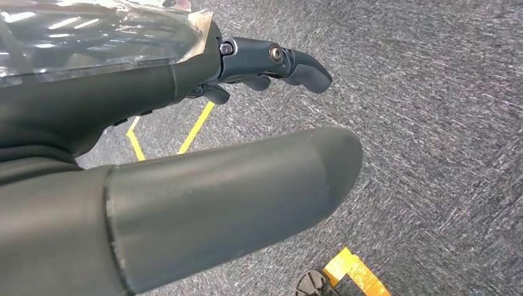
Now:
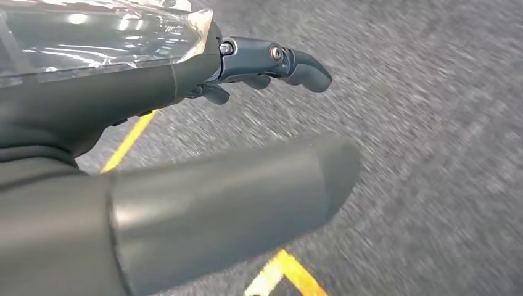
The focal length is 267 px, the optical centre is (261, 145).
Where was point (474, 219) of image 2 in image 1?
out of view
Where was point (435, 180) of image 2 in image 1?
out of view
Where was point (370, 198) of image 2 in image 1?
[451, 194]
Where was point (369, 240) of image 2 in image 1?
[449, 244]
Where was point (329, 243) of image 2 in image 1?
[399, 244]
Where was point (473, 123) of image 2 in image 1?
out of view
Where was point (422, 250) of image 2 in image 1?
out of view
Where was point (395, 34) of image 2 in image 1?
out of view
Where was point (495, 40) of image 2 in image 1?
out of view
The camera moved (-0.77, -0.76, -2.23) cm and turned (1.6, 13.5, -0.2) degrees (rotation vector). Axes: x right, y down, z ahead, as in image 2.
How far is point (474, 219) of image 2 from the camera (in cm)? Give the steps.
Same point in image 1: out of view, so can't triangulate
Estimated depth: about 43.5 cm
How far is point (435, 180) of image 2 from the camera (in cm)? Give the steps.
Same point in image 1: out of view, so can't triangulate
Estimated depth: about 47.4 cm
